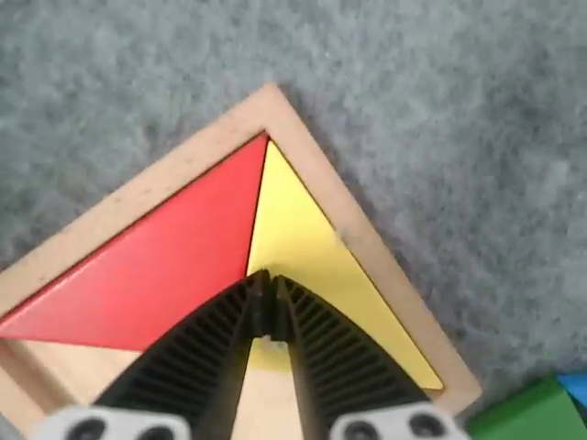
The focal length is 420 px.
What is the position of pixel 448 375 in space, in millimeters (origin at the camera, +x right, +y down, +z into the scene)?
(53, 53, 138)

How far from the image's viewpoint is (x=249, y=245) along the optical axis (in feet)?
0.415

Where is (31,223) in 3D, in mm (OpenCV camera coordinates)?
(-78, 2, 127)

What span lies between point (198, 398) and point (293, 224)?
0.059 metres

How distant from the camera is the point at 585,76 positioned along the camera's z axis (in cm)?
13.3

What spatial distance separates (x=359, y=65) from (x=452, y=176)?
0.046 meters

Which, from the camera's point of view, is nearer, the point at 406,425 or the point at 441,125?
the point at 406,425

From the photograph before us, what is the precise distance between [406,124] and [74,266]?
0.110 meters

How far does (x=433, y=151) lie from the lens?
0.437 feet

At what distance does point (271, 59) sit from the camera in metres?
0.125

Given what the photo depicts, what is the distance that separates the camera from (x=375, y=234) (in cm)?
12.9

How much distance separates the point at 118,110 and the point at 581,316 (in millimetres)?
169

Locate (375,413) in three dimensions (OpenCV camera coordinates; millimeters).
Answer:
(16, 36, 75)

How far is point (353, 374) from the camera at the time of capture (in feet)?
0.288

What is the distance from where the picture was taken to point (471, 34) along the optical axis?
0.128 m

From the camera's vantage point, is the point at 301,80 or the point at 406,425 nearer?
the point at 406,425

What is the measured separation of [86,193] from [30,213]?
0.018 m

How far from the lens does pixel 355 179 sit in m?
0.133

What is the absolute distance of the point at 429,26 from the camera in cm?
12.7

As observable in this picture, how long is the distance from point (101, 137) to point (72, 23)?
3.3cm
